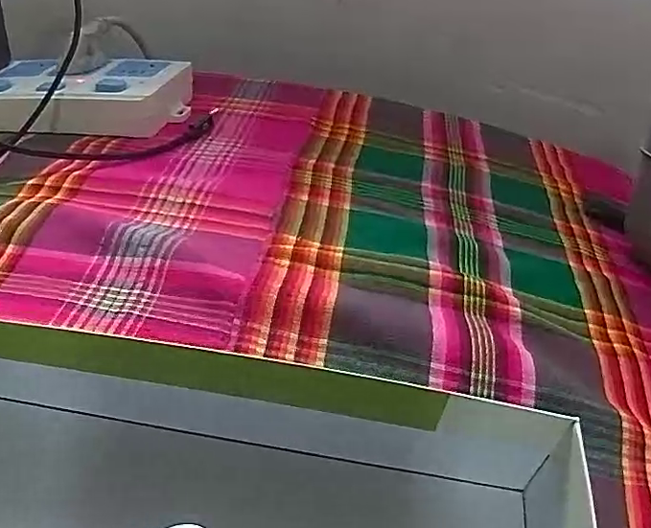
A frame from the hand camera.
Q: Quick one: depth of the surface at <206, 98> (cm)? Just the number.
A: 37.8
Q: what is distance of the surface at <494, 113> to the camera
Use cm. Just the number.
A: 48.5
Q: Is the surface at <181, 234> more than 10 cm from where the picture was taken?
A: yep
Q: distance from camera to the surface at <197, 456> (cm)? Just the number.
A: 15.5
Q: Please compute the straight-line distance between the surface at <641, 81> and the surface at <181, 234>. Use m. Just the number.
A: 0.417
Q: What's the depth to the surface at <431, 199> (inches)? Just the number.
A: 11.8
